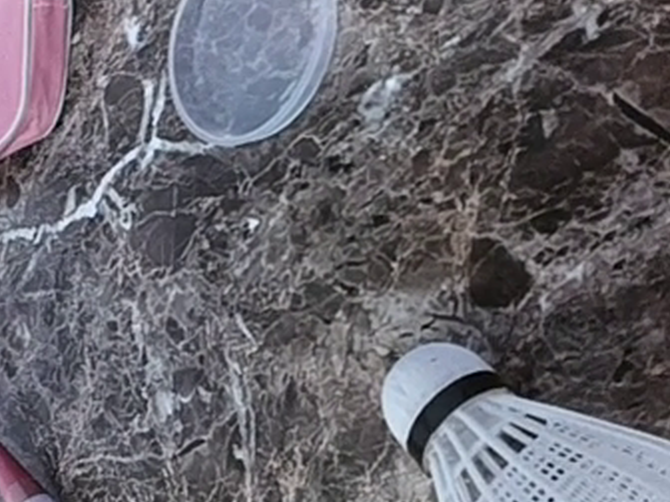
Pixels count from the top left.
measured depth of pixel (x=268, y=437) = 20 centimetres.
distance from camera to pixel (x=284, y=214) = 19 centimetres.
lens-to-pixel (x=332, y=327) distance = 18 centimetres.
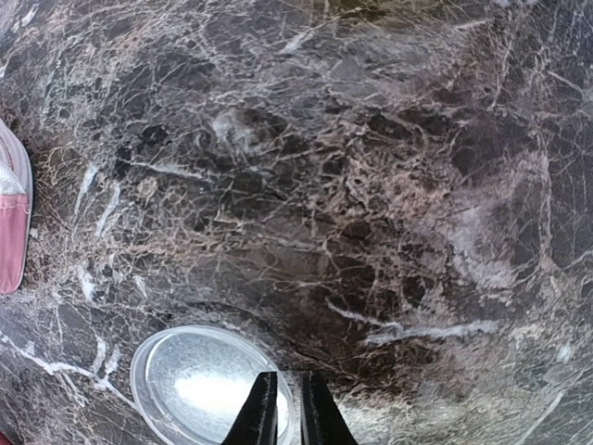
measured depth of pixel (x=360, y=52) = 9 centimetres.
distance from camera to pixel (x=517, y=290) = 9 centimetres.
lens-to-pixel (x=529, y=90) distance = 8 centimetres.
